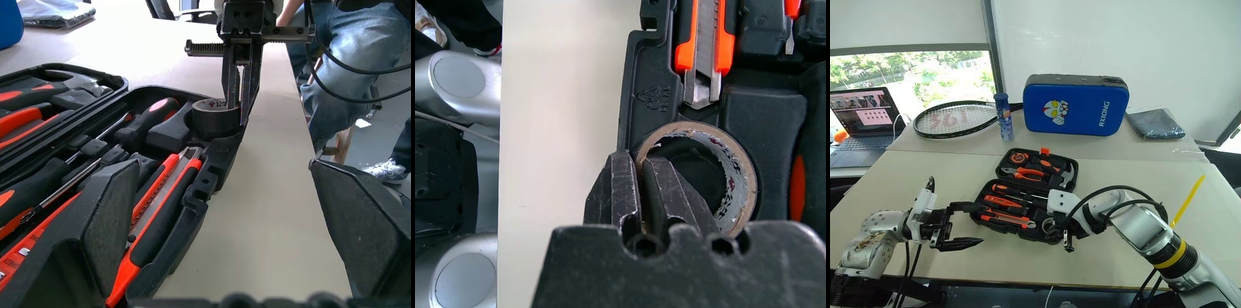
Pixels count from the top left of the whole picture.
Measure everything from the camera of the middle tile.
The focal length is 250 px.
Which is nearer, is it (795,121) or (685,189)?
(685,189)

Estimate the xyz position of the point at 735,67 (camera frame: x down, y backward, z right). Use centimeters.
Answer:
(-4.3, -12.9, 6.0)

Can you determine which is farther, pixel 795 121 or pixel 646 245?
pixel 795 121

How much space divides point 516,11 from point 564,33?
38 mm

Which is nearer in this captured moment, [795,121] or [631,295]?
[631,295]

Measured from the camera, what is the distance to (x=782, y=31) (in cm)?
12.1

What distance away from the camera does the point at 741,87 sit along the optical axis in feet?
0.398

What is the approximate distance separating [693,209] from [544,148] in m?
0.101

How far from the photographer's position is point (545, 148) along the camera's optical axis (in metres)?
0.145

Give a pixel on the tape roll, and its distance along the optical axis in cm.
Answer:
[706,173], 12.1 cm

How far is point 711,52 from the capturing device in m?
0.125

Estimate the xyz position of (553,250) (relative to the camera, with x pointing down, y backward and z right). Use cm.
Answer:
(2.2, -5.6, -1.4)

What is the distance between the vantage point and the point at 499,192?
141 millimetres

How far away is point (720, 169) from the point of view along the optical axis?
12.1 centimetres

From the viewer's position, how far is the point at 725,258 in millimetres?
53

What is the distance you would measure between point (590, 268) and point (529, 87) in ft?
0.425

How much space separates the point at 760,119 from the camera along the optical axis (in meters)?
0.112

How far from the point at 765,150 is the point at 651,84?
0.058 meters
